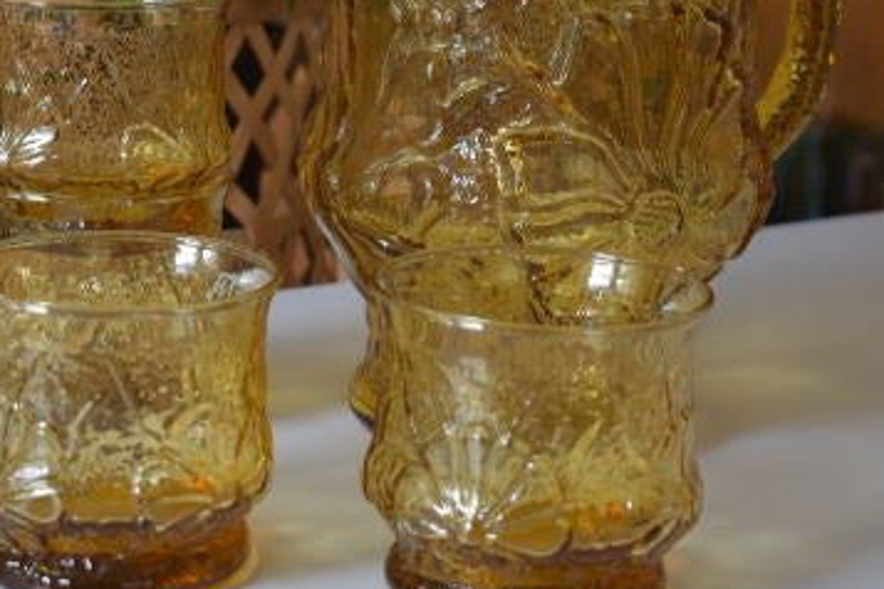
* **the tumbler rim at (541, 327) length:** 81 millimeters.
